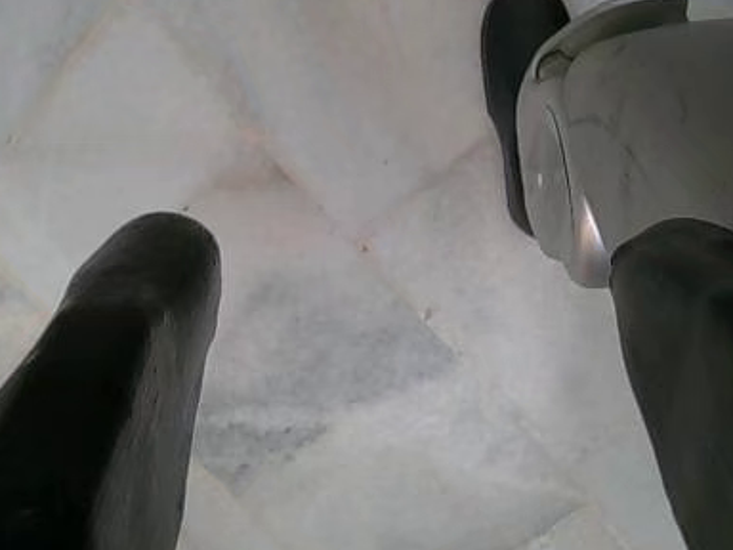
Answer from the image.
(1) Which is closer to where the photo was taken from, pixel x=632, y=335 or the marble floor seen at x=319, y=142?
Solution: Pixel x=632, y=335.
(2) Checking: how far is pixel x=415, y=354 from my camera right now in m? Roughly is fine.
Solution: 0.64 meters.
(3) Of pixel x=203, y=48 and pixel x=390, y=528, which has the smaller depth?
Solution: Pixel x=203, y=48.
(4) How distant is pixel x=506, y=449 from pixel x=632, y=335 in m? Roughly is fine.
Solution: 0.59 meters.
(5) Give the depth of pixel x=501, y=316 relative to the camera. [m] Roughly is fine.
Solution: 0.63 meters.
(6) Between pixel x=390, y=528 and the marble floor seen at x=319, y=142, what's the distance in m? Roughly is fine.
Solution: 0.35 meters.
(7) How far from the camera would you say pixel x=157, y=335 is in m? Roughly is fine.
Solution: 0.07 meters.
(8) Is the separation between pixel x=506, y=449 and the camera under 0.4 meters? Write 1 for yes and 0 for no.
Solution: 0
